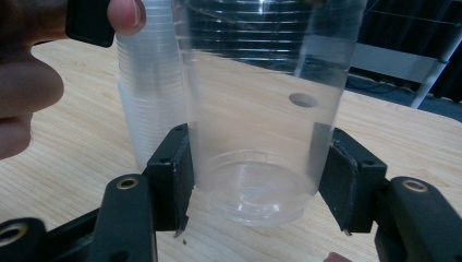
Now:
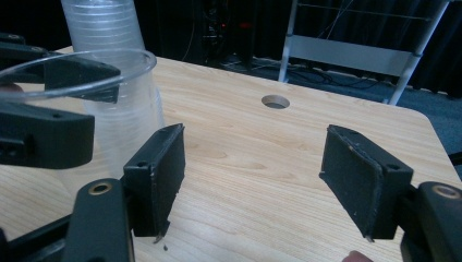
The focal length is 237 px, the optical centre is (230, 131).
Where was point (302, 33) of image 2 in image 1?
[321, 32]
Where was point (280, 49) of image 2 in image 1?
[298, 47]
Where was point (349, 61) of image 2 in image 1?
[369, 64]
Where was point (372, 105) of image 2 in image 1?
[406, 110]
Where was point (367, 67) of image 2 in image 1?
[388, 71]
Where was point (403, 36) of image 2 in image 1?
[428, 41]
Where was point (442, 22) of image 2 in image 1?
out of view
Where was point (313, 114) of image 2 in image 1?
[343, 115]
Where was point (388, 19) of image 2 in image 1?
[414, 22]
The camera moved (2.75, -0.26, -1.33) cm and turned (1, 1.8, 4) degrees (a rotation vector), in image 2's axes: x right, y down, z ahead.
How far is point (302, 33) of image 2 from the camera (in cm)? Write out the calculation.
In image 1: (321, 32)
Lens distortion: small
With the camera's turn undone = (321, 32) rotated by (-1, -1.8, -4) degrees = (305, 32)
Shift in x = 305 - 302 = 3 px, too small to triangulate
Estimated depth ≈ 190.4 cm
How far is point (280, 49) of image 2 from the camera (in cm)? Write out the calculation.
In image 1: (298, 47)
Lens distortion: small
With the camera's turn undone = (298, 47) rotated by (-1, -1.8, -4) degrees = (284, 48)
Shift in x = 284 - 280 = 4 px, too small to triangulate
Estimated depth ≈ 214.9 cm
